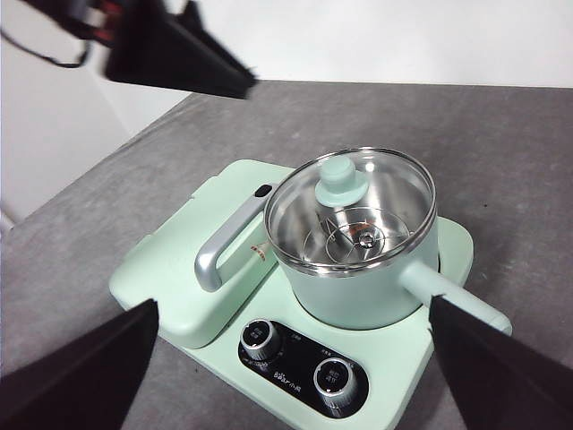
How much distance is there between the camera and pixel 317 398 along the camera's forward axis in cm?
33.1

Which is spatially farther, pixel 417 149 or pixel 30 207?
pixel 30 207

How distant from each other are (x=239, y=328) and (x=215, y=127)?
577 millimetres

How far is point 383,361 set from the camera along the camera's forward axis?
34.2 centimetres

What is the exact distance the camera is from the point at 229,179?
548 mm

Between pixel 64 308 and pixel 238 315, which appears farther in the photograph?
pixel 64 308

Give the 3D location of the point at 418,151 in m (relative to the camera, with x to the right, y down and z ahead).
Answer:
(0.192, -0.095, 0.621)

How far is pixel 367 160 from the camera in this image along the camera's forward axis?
1.271 feet

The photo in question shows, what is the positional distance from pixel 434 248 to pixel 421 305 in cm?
5.9

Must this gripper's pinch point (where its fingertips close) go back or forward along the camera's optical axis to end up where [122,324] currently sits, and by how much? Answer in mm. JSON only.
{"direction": "back", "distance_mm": 20}

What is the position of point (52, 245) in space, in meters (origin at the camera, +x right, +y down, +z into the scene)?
(-0.426, 0.057, 0.717)

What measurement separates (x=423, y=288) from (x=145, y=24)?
273mm

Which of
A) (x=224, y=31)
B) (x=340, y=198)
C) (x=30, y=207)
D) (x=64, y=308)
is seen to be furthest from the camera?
(x=30, y=207)

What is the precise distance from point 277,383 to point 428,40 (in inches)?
24.91

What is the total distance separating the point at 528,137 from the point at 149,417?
59.9cm

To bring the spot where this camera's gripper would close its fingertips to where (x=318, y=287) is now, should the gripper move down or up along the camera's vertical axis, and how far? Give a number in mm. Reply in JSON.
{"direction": "down", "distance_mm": 32}

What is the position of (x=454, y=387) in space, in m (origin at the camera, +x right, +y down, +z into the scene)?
(0.042, 0.046, 0.107)

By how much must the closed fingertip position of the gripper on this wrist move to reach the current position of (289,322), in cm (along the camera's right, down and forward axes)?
(-0.5, 7.7, 27.3)

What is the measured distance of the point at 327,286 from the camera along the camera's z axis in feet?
1.09

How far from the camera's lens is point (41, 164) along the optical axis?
136.6 cm

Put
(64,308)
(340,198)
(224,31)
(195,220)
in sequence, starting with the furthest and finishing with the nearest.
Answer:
1. (224,31)
2. (64,308)
3. (195,220)
4. (340,198)

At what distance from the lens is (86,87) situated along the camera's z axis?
4.712 ft

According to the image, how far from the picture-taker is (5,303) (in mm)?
635

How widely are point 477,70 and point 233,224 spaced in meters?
0.54

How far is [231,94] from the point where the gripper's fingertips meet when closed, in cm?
20.7

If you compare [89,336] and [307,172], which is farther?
[307,172]

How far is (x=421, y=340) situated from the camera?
0.34 metres
